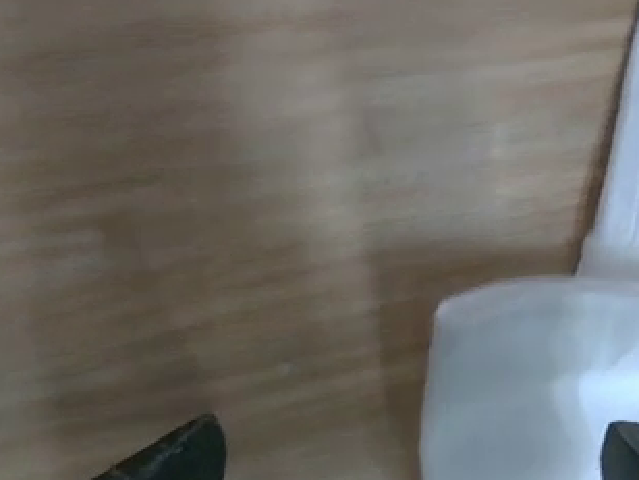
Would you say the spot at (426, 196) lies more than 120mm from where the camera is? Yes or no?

yes

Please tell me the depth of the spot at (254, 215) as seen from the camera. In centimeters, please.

roughly 14.9cm

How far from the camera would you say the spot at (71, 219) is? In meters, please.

roughly 0.142m

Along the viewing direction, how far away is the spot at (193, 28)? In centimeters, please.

roughly 14.2cm

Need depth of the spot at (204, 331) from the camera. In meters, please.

roughly 0.150m

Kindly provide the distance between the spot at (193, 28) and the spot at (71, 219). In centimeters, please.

roughly 3.7cm

